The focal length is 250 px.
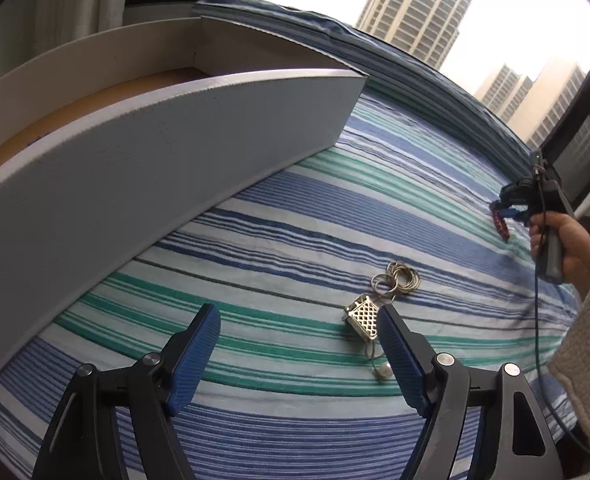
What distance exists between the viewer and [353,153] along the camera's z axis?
0.293m

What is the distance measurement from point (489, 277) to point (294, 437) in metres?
0.284

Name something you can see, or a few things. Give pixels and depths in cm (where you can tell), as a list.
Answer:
- gold necklace (381,298)
- striped bed sheet (299,233): 19.3 cm
- white tray (176,155): 11.6 cm
- little pearl (384,371)

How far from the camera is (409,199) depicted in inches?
10.81

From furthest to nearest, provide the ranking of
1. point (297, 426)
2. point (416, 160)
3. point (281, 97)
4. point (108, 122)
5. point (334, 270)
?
1. point (416, 160)
2. point (334, 270)
3. point (281, 97)
4. point (297, 426)
5. point (108, 122)

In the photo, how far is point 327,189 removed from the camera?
236 millimetres

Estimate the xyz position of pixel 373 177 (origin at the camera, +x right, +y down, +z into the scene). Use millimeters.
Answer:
(90, -71, 274)

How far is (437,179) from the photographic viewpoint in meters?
0.336

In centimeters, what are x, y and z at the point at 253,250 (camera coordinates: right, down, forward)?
(-2.9, 0.7, 17.2)

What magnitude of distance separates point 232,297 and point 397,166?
277mm

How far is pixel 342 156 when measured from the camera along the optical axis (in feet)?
0.920

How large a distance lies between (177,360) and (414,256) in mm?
213

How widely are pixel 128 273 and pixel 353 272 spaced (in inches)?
6.25

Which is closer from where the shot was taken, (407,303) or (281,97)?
(281,97)

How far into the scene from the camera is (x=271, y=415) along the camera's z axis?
113 millimetres

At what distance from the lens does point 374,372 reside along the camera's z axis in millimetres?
144

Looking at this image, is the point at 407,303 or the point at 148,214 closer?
the point at 148,214

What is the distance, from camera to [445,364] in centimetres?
6.6
